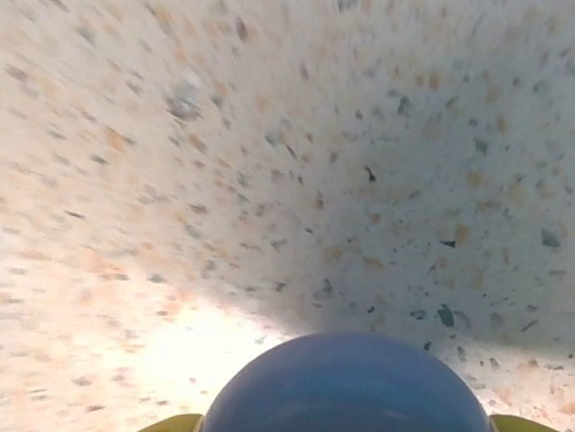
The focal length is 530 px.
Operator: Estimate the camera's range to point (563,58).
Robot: 9.5 cm
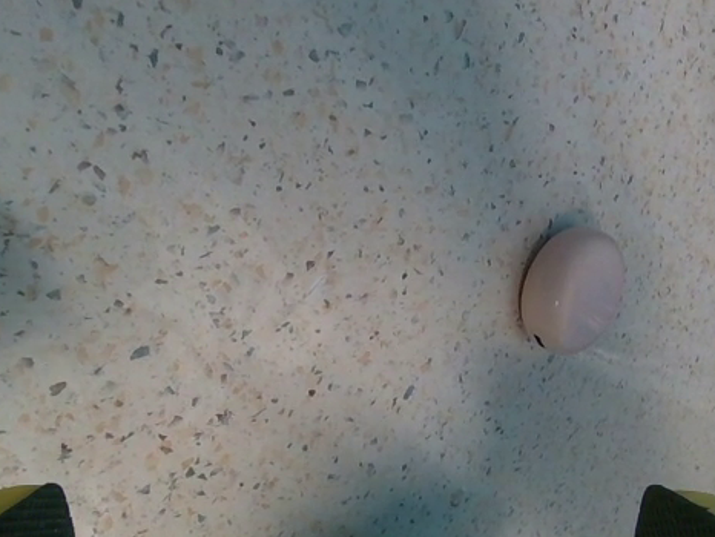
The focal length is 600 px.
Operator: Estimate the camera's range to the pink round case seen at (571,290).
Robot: 21.3 cm
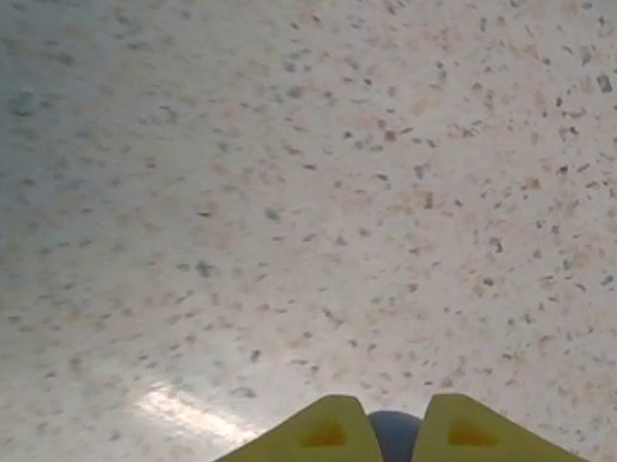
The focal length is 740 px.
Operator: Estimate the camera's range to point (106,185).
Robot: 22.4 cm
